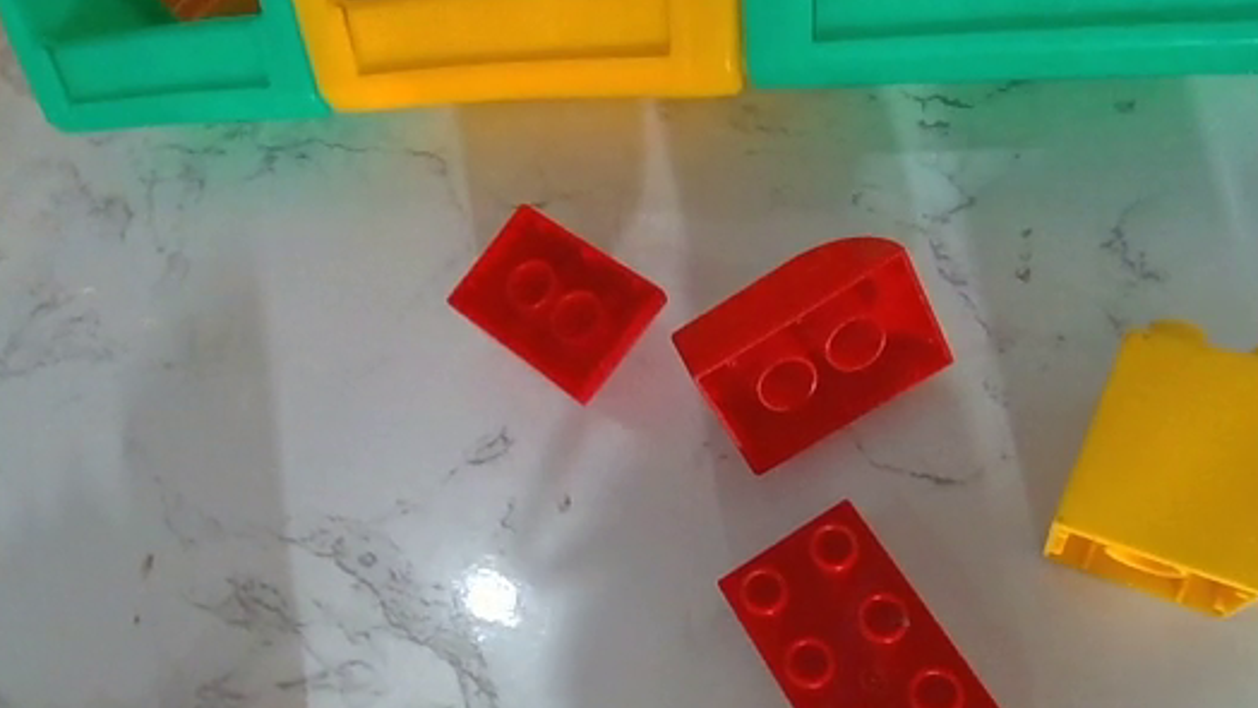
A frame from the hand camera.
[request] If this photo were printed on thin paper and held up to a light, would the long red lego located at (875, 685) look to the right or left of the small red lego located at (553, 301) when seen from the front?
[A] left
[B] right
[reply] B
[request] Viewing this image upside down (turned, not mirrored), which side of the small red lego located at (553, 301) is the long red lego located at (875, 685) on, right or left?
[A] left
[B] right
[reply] A
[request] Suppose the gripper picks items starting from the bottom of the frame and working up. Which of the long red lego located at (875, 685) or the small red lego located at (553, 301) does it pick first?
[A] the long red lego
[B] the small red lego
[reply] A
